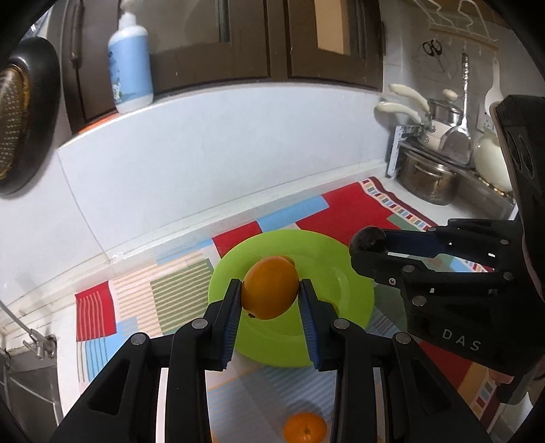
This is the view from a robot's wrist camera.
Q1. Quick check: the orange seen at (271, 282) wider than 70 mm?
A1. no

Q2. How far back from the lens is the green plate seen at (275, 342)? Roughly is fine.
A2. around 211 mm

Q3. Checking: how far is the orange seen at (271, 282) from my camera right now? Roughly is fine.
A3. around 105 mm

